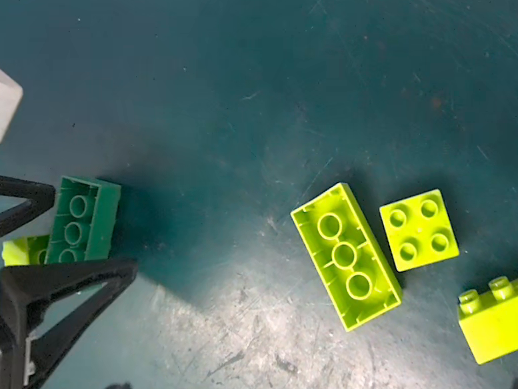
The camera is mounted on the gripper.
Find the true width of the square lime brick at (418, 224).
1.3 inches.
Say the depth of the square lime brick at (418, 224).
9.0 inches.
